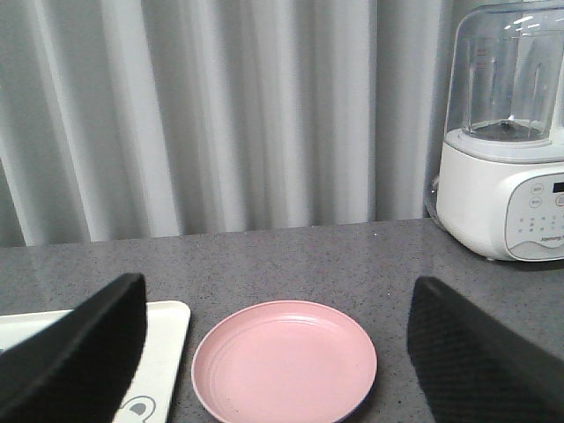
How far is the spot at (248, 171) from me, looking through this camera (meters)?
0.812 m, roughly.

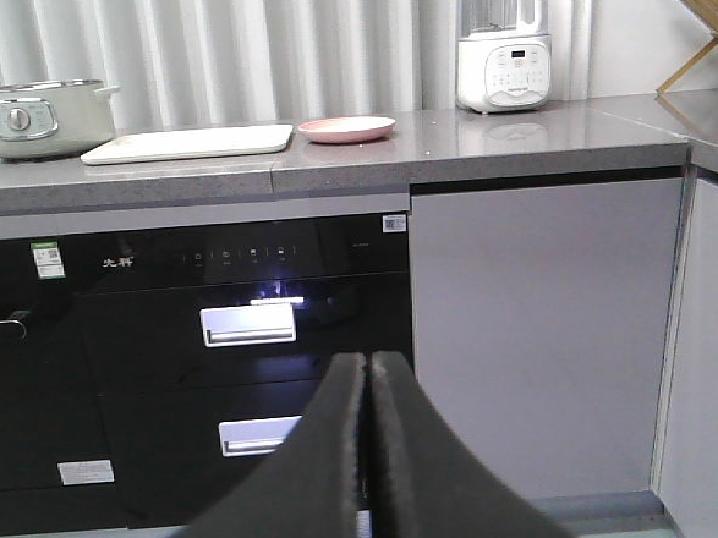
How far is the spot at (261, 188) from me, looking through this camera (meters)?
0.987 m, roughly.

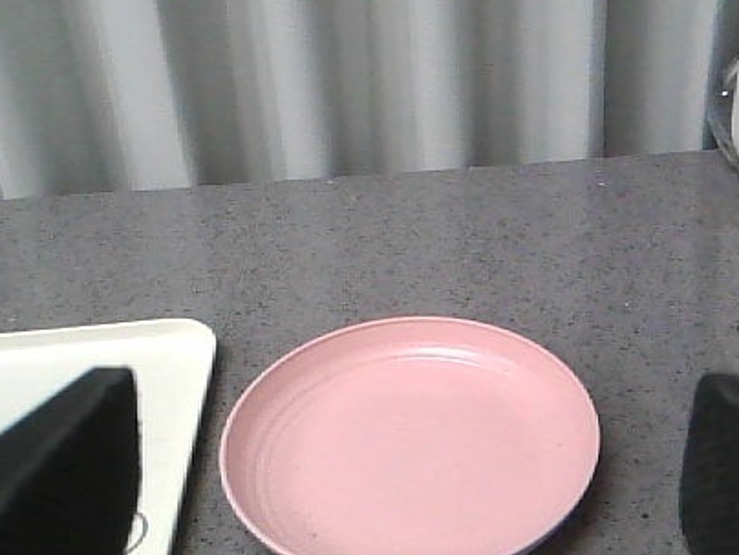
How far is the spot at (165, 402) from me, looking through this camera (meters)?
0.546 m, roughly.

